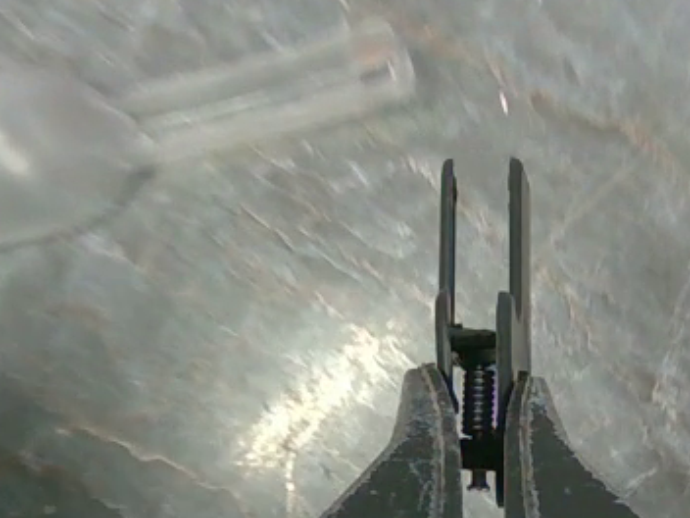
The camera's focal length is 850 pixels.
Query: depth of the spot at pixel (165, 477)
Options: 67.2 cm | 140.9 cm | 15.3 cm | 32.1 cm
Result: 32.1 cm
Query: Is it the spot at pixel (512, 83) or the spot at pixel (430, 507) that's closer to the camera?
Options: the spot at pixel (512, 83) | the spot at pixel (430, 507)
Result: the spot at pixel (430, 507)
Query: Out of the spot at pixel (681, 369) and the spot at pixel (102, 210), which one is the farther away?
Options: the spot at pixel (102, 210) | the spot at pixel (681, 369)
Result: the spot at pixel (102, 210)
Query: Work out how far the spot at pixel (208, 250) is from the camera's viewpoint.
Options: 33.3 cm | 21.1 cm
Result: 33.3 cm
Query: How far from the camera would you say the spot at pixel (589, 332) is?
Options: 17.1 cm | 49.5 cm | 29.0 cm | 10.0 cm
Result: 29.0 cm
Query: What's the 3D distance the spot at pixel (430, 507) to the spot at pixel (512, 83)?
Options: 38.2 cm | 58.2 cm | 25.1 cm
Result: 25.1 cm
